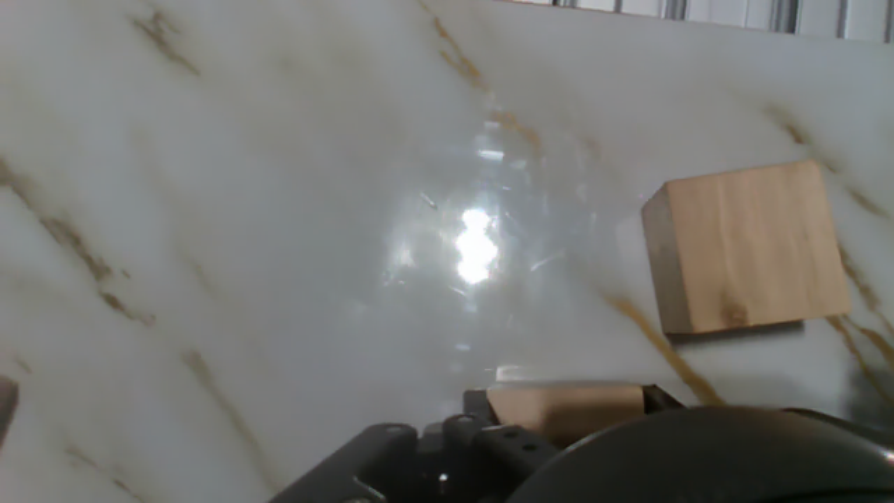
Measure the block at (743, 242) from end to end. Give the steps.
Actual size ≈ 4.9 cm
Edge pixels: (732, 172), (756, 324)
Size in the image = √((756 − 732)² + (324 − 172)²) = 154 px
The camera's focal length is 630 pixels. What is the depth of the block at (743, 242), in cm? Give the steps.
Depth = focal length × actual size / size in the image = 630 × 4.9 / 154 = 20.0 cm
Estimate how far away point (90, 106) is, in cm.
28.2
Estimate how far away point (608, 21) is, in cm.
26.5
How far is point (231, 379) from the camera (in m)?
0.263
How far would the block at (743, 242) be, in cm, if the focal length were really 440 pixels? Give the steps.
Depth = focal length × actual size / size in the image = 440 × 4.9 / 154 = 14.0 cm
